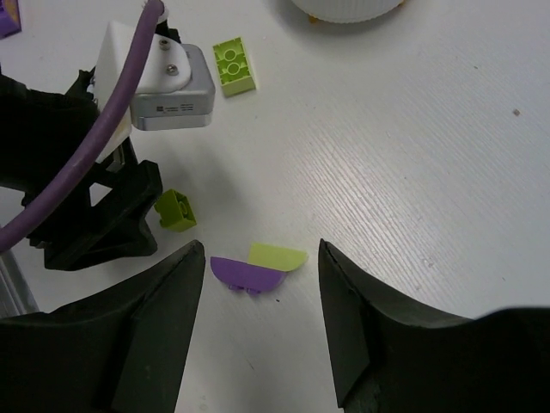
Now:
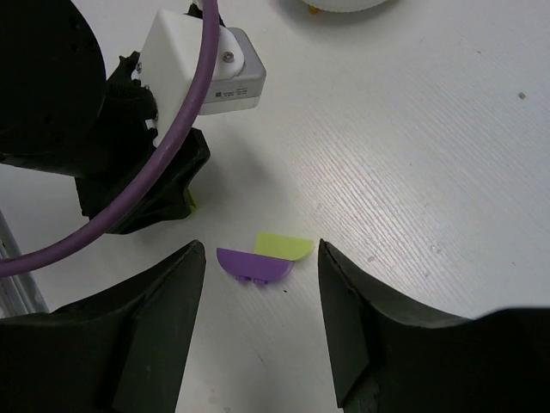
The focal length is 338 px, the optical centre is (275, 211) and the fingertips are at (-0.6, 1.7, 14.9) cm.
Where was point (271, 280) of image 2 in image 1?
[263, 290]
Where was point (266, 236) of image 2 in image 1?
[261, 246]
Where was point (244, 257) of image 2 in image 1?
[238, 266]
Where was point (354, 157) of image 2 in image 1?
[349, 169]
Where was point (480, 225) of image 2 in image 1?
[472, 240]
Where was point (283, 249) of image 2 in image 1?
[276, 260]
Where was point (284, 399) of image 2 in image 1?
[274, 407]
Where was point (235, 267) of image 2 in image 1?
[229, 276]
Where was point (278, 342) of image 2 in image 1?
[269, 351]
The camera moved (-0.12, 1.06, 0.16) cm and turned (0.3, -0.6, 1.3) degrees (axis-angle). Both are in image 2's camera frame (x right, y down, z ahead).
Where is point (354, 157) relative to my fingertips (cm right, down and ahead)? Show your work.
Match in image 1: (349, 169)
Lens distortion: small
Without the rotation = (349, 169) rotated by (-0.3, 0.6, -1.3) degrees = (352, 169)
Shift in y = 169 - 157 = 12 px
Pixels from centre = 169 - 211 = -42 px
Depth = (focal length * move down - pixels from centre * move ahead) / shift = (338 * 1.06 - (-42) * 0.16) / 12 = (358.28 - (-6.72)) / 12 = 365 / 12 = 30.4 cm
Right of the camera = (x - centre x) * depth / focal length = (354 - 275) * 30.4 / 338 = 7.1 cm
Down from the camera = (y - centre y) * depth / focal length = (157 - 211) * 30.4 / 338 = -4.9 cm
Offset = (right, down, depth) - fingertips = (7.1, -4.9, 30.4) - (-0.6, 1.7, 14.9) = (7.7, -6.6, 15.5) cm
Would closing now pinch that exact spot? no
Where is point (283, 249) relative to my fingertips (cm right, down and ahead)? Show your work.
Match in image 1: (276, 260)
Lens distortion: small
Without the rotation = (276, 260) rotated by (-0.3, 0.6, -1.3) degrees = (281, 262)
Shift in y = 262 - 249 = 13 px
Pixels from centre = 262 - 211 = 51 px
Depth = (focal length * move down - pixels from centre * move ahead) / shift = (338 * 1.06 - 51 * 0.16) / 13 = (358.28 - 8.16) / 13 = 350.12 / 13 = 26.9 cm
Right of the camera = (x - centre x) * depth / focal length = (283 - 275) * 26.9 / 338 = 0.6 cm
Down from the camera = (y - centre y) * depth / focal length = (249 - 211) * 26.9 / 338 = 3.0 cm
Offset = (right, down, depth) - fingertips = (0.6, 3.0, 26.9) - (-0.6, 1.7, 14.9) = (1.2, 1.3, 12.0) cm
Would closing now pinch that exact spot? no
